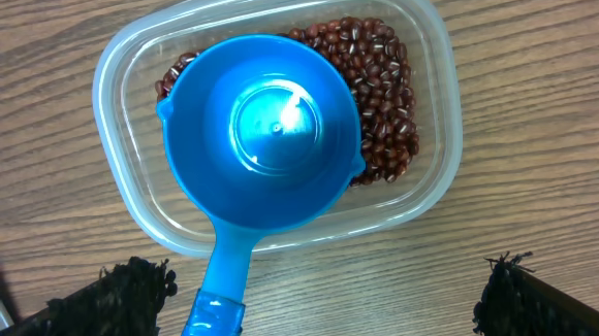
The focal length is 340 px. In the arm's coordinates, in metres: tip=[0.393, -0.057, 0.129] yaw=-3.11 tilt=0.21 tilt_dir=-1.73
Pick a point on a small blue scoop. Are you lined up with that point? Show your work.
Small blue scoop: at (258, 112)
Where the gripper would land: (323, 205)
Gap right in the picture ≈ -0.034 m
Gap up in the picture ≈ 0.037 m
Picture right, in the arm's axes = (cos(yaw), sin(yaw)) = (cos(-3.11), sin(-3.11)) = (-1.000, -0.032)
Picture up, in the arm's axes = (-sin(yaw), cos(yaw)) = (0.032, -1.000)
Move = gap right · picture right + gap up · picture up = -0.034 · (-1.000, -0.032) + 0.037 · (0.032, -1.000) = (0.035, -0.036) m
Target = tip + move = (0.393, -0.057) + (0.035, -0.036) = (0.428, -0.093) m
Distance to move = √(0.035² + (-0.036)²) = 0.050 m
Lined up (within 0.02 m)? 0.050 ≥ 0.02, so no
